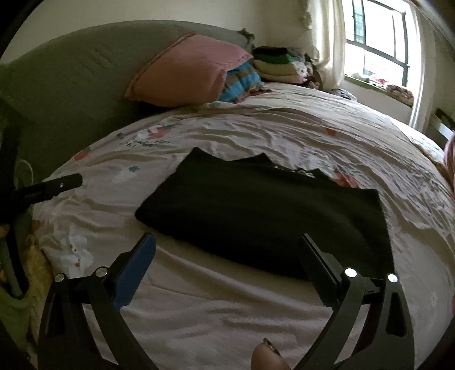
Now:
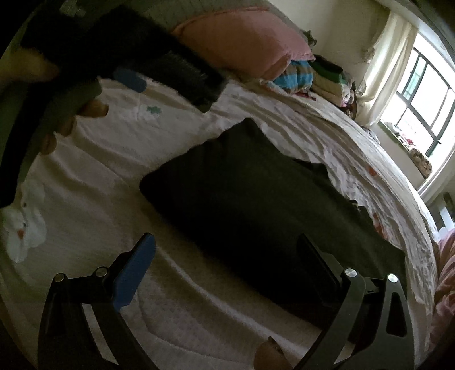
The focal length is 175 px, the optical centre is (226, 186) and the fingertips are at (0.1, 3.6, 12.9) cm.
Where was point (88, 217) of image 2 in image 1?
[115, 242]
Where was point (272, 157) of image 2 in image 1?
[220, 168]
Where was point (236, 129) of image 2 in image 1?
[187, 159]
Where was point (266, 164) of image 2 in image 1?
[216, 175]
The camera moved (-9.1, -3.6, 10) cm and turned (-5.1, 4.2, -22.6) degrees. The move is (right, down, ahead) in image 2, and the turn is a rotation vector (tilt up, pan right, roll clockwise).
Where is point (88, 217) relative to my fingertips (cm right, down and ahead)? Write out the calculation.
Match in image 1: (115, 242)
Lens distortion: too large to triangulate
Depth ≈ 11.2 cm
Right of the camera ≈ -11.7 cm
Down from the camera ≈ 2.6 cm
Offset = (right, down, depth) − fingertips = (-11.7, 2.6, 11.2) − (0.1, 3.6, 12.9) = (-11.8, -1.0, -1.7) cm
Between the fingers? no
